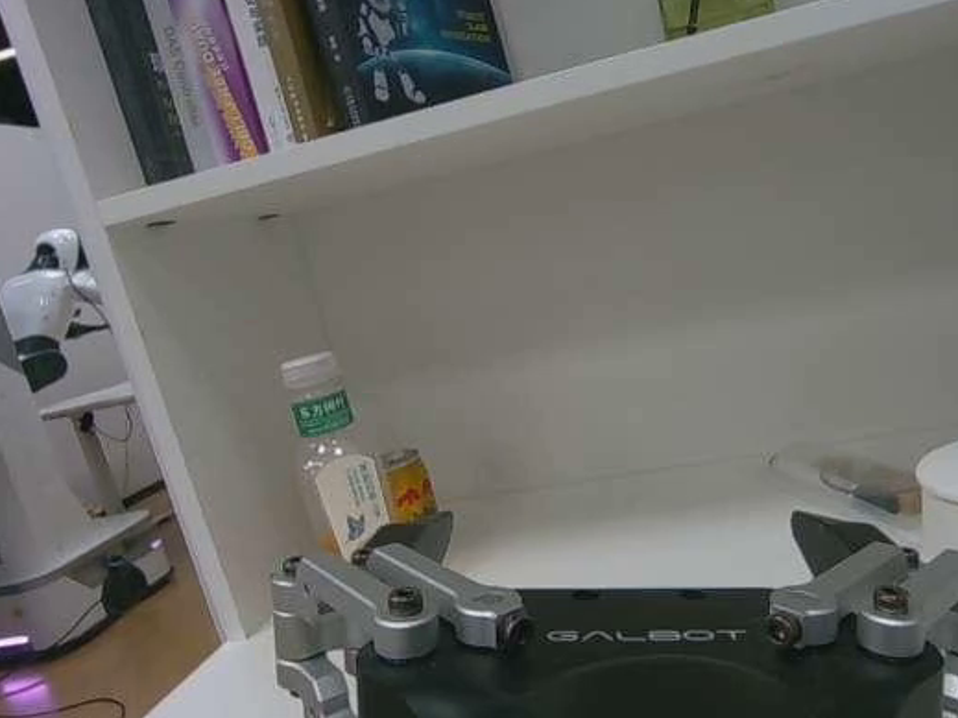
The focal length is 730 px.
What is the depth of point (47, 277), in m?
2.537
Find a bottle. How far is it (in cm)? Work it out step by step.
Location: (338, 473)
Edge pixels: (297, 465), (361, 449)
Size in the image = sqrt((361 - 297)^2 + (465 - 449)^2) = 66 px
Real size ≈ 4.6 cm
Distance = focal length * real size / size in the image = 730 * 4.6 / 66 = 50.9 cm
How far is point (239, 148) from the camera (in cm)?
53.1
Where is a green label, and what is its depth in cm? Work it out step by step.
Location: (327, 414)
Edge pixels: (295, 423), (349, 408)
Size in the image = sqrt((349 - 295)^2 + (423 - 408)^2) = 56 px
Real size ≈ 3.8 cm
Distance = focal length * real size / size in the image = 730 * 3.8 / 56 = 49.5 cm
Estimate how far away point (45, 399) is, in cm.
330.6
